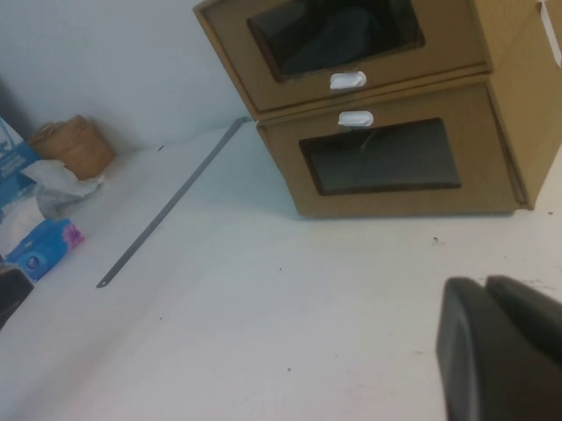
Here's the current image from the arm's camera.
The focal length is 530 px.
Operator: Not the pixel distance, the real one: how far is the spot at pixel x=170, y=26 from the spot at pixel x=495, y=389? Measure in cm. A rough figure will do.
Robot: 114 cm
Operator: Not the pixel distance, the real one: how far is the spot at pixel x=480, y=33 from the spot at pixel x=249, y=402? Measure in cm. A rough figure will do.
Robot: 35 cm
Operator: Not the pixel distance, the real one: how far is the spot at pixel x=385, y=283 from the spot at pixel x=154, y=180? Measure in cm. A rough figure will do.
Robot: 77 cm
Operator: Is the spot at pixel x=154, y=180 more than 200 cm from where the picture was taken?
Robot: no
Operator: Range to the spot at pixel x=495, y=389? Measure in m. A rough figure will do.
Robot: 0.06 m
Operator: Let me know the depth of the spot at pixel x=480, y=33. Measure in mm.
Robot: 403 mm
